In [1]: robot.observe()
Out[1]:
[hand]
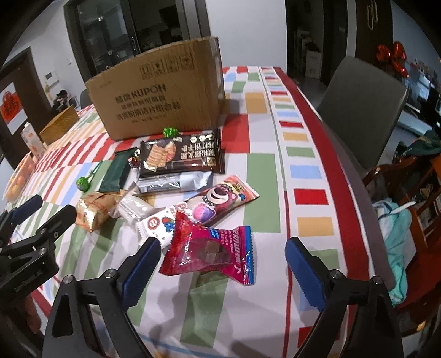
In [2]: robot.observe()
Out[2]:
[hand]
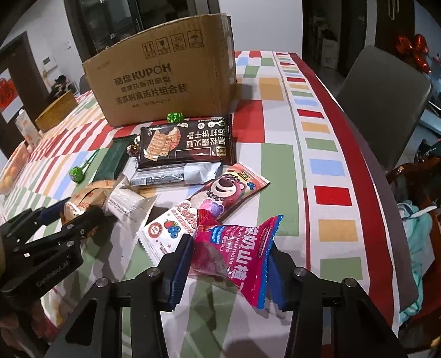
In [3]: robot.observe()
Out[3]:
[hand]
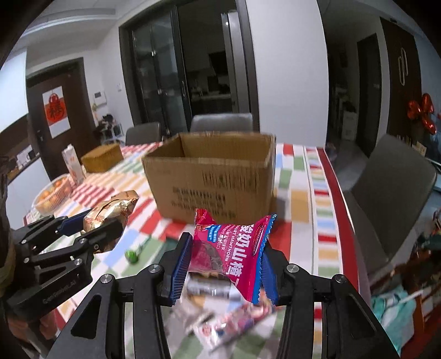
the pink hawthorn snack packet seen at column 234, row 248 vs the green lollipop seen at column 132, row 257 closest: The pink hawthorn snack packet
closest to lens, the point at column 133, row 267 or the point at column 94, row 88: The point at column 133, row 267
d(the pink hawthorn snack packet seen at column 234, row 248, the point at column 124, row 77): 236cm
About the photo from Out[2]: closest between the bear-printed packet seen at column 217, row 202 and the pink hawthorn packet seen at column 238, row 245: The pink hawthorn packet
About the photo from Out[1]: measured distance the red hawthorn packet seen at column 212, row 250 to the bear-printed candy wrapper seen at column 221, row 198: 6cm
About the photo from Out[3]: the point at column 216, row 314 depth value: 20cm
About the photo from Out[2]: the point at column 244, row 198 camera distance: 17cm
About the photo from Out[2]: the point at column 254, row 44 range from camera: 107cm
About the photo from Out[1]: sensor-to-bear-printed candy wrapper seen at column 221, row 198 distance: 17cm
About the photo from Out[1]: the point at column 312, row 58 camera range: 219cm
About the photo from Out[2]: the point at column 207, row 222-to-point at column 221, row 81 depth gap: 9cm
